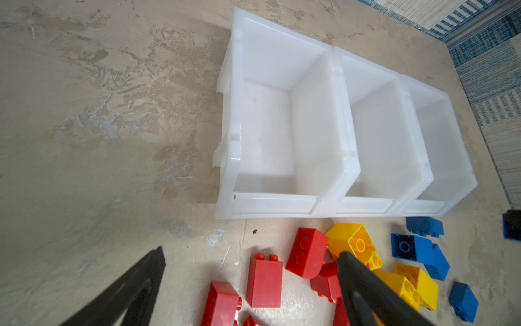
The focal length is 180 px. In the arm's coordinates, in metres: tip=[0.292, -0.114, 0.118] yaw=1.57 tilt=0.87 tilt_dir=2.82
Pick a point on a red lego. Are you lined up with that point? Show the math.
Red lego: at (264, 277)
Where the gripper would land if lowered vertically: (213, 246)
Offset right in the picture ≈ 0.050 m
Offset up in the picture ≈ -0.027 m
Picture right, in the arm's axes = (cos(yaw), sin(yaw)) = (cos(1.57), sin(1.57)) = (0.001, 1.000)
Picture up, in the arm's axes = (-sin(yaw), cos(yaw)) = (-1.000, 0.001)
Move = offset right · picture right + offset up · picture up = 0.050 · (0.001, 1.000) + (-0.027) · (-1.000, 0.001) = (0.027, 0.050) m
Target = tip + move = (0.292, -0.114) + (0.027, 0.050) = (0.319, -0.064) m
Distance to move = √(0.027² + 0.050²) = 0.057 m
Lined up (within 0.02 m)? 0.057 ≥ 0.02, so no
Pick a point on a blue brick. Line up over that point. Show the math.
Blue brick: at (424, 225)
Where the gripper would land if lowered vertically: (213, 246)
Offset right in the picture ≈ 0.309 m
Offset up in the picture ≈ 0.018 m
Picture right, in the arm's axes = (cos(yaw), sin(yaw)) = (cos(1.57), sin(1.57)) = (0.001, 1.000)
Picture up, in the arm's axes = (-sin(yaw), cos(yaw)) = (-1.000, 0.001)
Move = offset right · picture right + offset up · picture up = 0.309 · (0.001, 1.000) + 0.018 · (-1.000, 0.001) = (-0.018, 0.309) m
Target = tip + move = (0.292, -0.114) + (-0.018, 0.309) = (0.274, 0.195) m
Distance to move = √((-0.018)² + 0.309²) = 0.310 m
Already lined up (within 0.02 m)? 0.310 ≥ 0.02, so no
